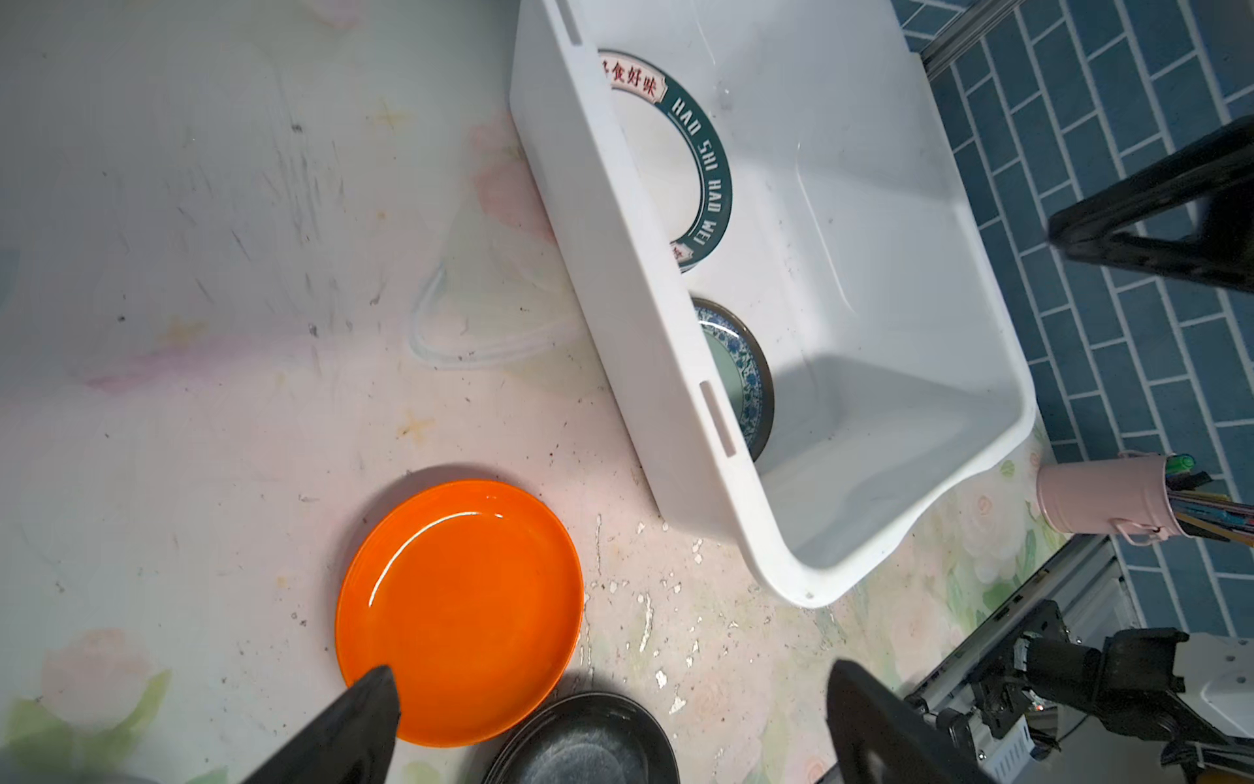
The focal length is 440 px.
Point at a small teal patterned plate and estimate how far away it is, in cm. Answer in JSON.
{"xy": [733, 347], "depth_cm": 40.1}
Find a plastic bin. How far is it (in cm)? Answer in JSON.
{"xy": [846, 265], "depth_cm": 42.7}
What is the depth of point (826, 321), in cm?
45.3
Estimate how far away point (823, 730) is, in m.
0.40
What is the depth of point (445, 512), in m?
0.29
